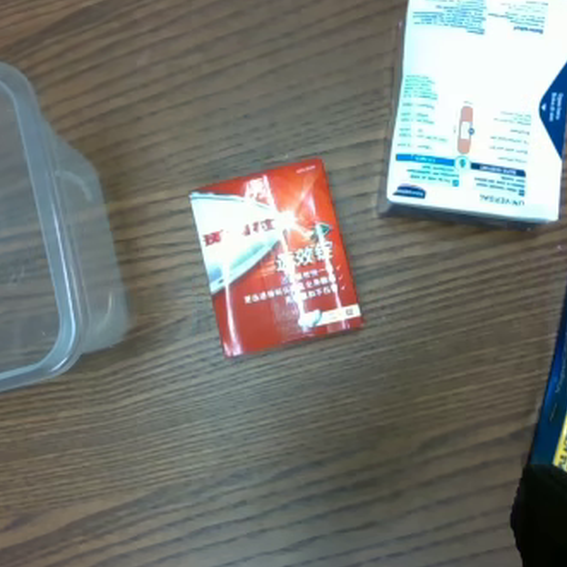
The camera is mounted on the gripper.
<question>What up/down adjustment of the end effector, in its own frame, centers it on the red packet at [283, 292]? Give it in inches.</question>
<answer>You'd move 1.7 inches down.</answer>
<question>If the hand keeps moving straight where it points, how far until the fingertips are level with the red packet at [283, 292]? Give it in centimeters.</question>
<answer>That'd be 17.8 centimeters.</answer>
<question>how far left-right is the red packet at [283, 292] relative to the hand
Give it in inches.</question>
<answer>0.8 inches right, more or less.</answer>
